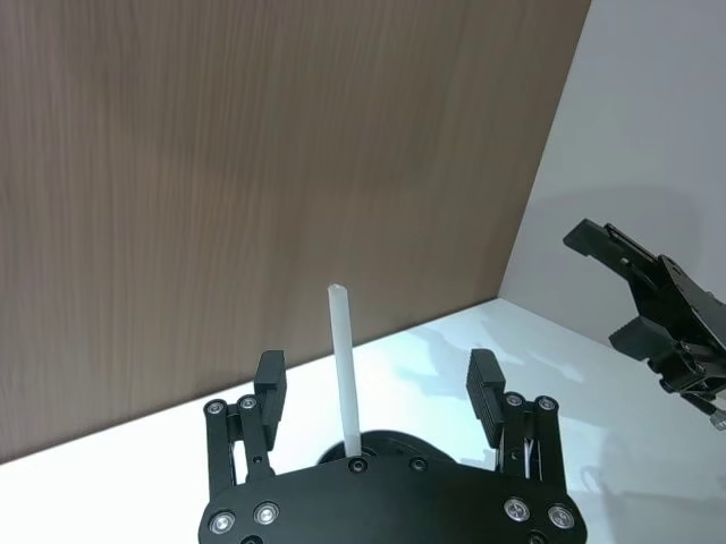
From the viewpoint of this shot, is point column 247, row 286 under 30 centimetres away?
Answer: No.
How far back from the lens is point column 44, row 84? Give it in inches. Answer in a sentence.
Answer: From the lens, point column 44, row 84 is about 9.0 inches away.
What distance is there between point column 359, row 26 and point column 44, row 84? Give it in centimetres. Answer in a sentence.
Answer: The distance separating point column 359, row 26 and point column 44, row 84 is roughly 22.7 centimetres.
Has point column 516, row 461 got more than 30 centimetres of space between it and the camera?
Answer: No.
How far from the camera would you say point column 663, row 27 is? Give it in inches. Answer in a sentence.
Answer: Relative to the camera, point column 663, row 27 sits at a depth of 23.3 inches.
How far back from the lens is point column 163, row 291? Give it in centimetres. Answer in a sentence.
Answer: The estimated depth of point column 163, row 291 from the camera is 32.7 centimetres.
